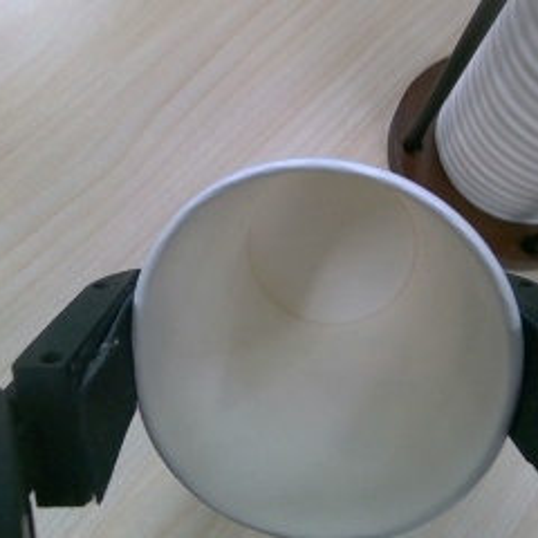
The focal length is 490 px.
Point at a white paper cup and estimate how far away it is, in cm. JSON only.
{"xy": [328, 337], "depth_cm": 12.5}
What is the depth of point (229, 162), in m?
0.217
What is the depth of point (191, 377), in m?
0.095
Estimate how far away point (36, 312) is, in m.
0.194
